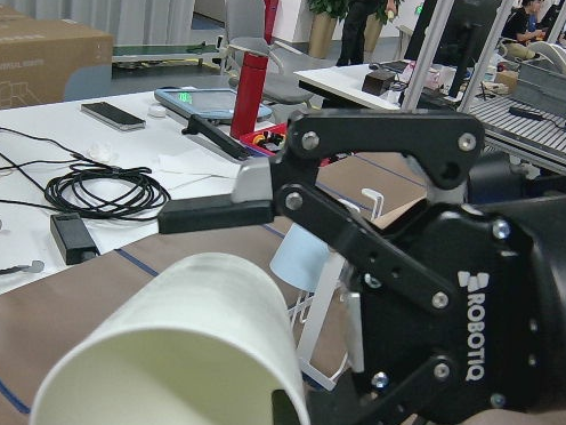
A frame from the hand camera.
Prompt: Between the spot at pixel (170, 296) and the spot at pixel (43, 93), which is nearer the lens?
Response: The spot at pixel (170, 296)

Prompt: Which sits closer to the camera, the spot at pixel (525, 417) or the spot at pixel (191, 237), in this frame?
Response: The spot at pixel (525, 417)

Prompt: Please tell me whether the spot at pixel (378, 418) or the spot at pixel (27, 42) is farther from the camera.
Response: The spot at pixel (27, 42)

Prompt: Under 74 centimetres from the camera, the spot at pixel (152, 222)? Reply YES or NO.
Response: NO

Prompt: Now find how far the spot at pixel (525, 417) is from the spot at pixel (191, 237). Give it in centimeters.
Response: 50.4 centimetres

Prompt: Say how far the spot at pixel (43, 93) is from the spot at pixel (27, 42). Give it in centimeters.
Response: 28.5 centimetres

